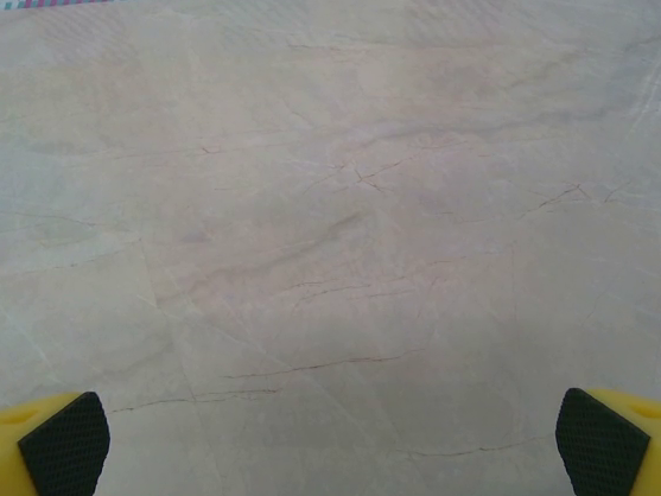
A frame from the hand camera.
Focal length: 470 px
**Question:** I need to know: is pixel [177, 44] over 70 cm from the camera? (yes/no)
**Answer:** no

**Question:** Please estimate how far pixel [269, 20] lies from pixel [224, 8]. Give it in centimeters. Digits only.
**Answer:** 4.3

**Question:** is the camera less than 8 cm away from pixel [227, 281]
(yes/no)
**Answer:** no

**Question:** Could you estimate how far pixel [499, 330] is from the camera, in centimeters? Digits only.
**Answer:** 17.6

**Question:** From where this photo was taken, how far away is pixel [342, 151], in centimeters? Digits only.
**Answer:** 24.2

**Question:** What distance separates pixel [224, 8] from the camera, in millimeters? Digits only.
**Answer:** 344

